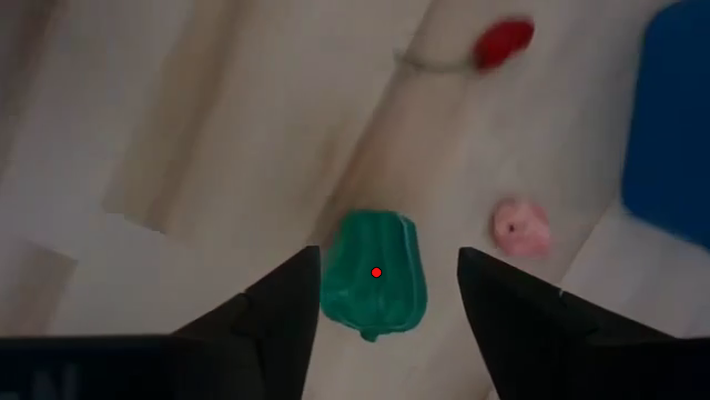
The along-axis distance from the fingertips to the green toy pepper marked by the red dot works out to 0.037 m.
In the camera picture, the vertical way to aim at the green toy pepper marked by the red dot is down.
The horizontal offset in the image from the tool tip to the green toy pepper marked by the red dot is 0.002 m left.
